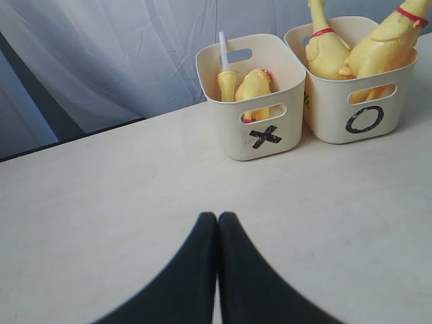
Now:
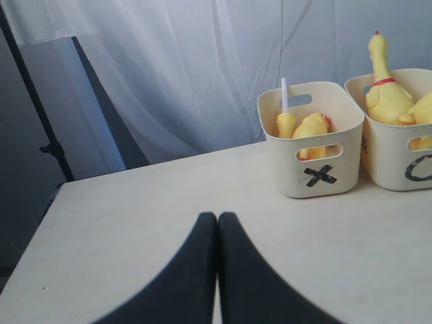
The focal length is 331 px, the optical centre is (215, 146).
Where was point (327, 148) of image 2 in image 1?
[270, 108]
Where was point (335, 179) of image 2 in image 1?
[279, 139]
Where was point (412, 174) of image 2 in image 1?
[352, 127]
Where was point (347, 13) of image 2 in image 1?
out of view
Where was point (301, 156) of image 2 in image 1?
[245, 118]
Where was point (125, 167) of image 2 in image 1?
[58, 140]
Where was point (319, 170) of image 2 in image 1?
[264, 131]
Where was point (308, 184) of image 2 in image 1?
[253, 146]
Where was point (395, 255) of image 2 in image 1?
[340, 209]
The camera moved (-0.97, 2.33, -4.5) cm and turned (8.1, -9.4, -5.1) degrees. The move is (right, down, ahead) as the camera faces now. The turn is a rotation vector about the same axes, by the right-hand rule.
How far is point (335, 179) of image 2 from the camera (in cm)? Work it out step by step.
In image 1: (279, 139)
Lens distortion: small
Corrected for the turn = (279, 139) rotated by (-8.1, 9.4, 5.1) degrees = (337, 195)
Parallax in y = 195 - 179 = 16 px
Pixels from centre = 195 - 146 = 49 px
Depth = (focal length × move down - pixels from centre × move ahead) / parallax = (331 × 2.33 - 49 × (-4.5)) / 16 = (771.23 - (-220.5)) / 16 = 991.73 / 16 = 62.0 cm
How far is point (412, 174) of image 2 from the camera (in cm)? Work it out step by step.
In image 1: (352, 127)
Lens distortion: small
Corrected for the turn = (352, 127) rotated by (-8.1, 9.4, 5.1) degrees = (421, 190)
Parallax in y = 190 - 174 = 16 px
Pixels from centre = 190 - 146 = 44 px
Depth = (focal length × move down - pixels from centre × move ahead) / parallax = (331 × 2.33 - 44 × (-4.5)) / 16 = (771.23 - (-198)) / 16 = 969.23 / 16 = 60.6 cm
